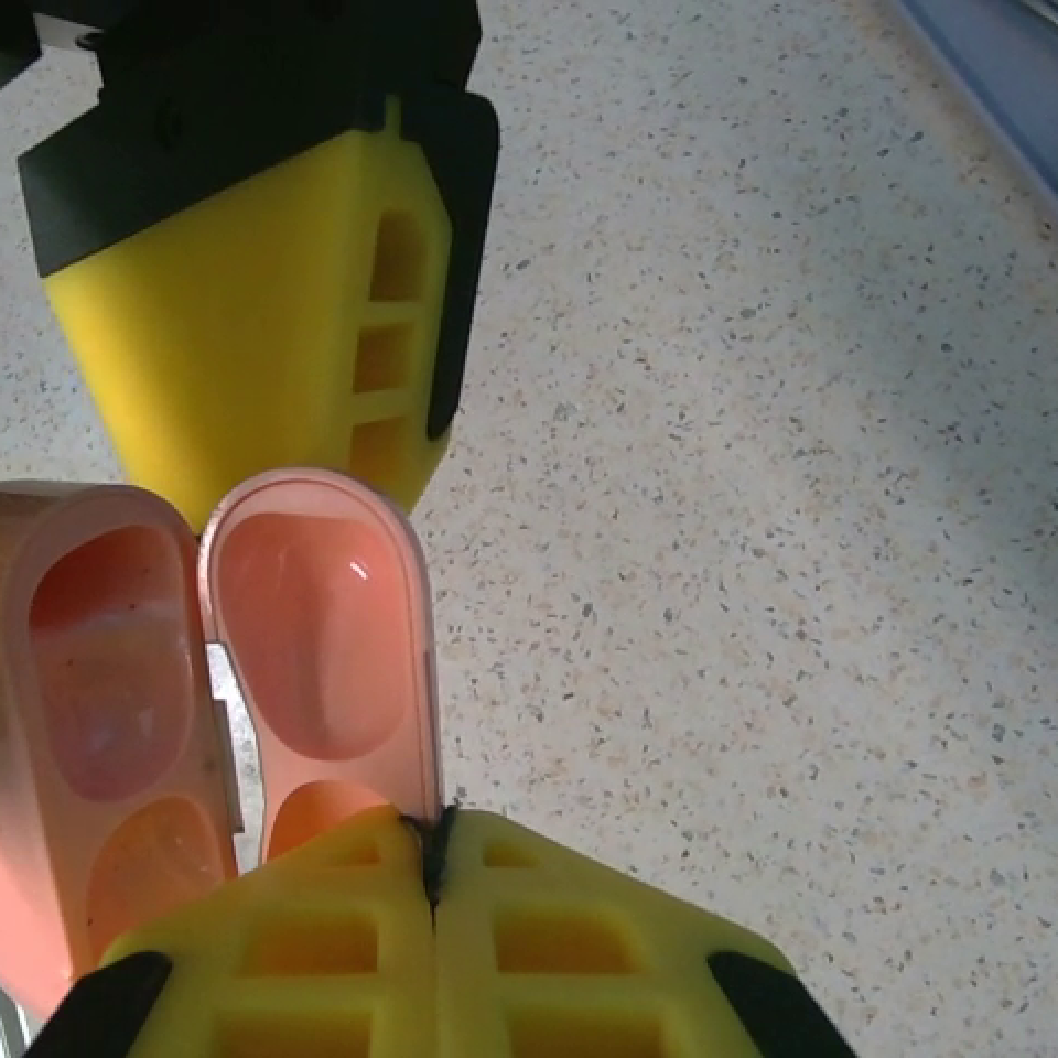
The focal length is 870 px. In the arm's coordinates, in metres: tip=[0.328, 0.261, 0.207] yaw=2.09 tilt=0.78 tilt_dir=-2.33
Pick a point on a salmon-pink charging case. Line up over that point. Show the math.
Salmon-pink charging case: at (60, 607)
Going straight down, the gripper lands at: (607, 806)
Offset right in the image ≈ -0.026 m
Offset up in the image ≈ 0.024 m
Image right, in the arm's axes = (cos(yaw), sin(yaw)) = (cos(2.09), sin(2.09)) = (-0.496, 0.868)
Image up, in the arm's axes = (-sin(yaw), cos(yaw)) = (-0.868, -0.496)
Move = offset right · image right + offset up · image up = -0.026 · (-0.496, 0.868) + 0.024 · (-0.868, -0.496) = (-0.008, -0.034) m
Goal = tip + move = (0.328, 0.261) + (-0.008, -0.034) = (0.320, 0.227) m
Distance to move = √((-0.008)² + (-0.034)²) = 0.035 m
Lined up to begin with (within 0.02 m)? 0.035 ≥ 0.02, so no
